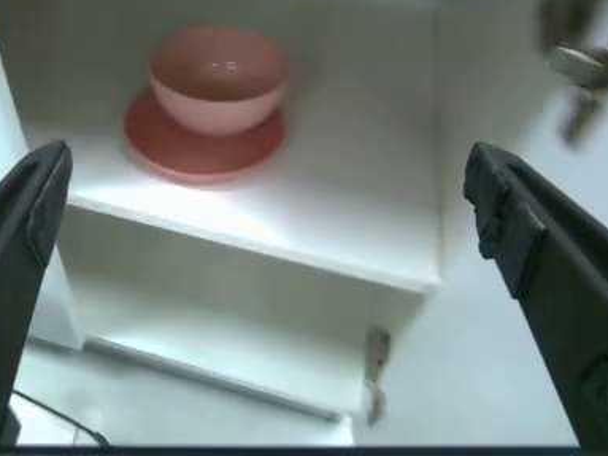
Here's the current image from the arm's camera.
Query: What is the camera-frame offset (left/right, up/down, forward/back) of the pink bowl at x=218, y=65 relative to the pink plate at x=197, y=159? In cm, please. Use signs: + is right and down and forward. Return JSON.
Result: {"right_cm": 1.7, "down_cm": -10.3, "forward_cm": 6.8}
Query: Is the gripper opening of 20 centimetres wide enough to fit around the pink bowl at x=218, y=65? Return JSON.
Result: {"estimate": true}
